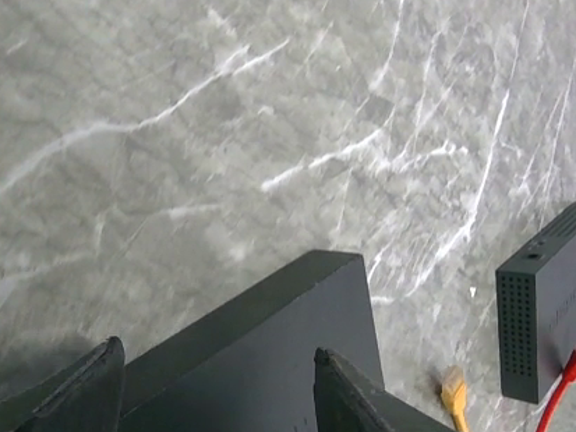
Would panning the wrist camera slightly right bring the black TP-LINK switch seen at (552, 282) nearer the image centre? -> yes
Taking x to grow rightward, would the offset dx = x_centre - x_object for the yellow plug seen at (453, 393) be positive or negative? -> negative
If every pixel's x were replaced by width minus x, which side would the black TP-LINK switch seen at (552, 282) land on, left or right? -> left
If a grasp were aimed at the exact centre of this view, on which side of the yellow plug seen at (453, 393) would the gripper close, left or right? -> left
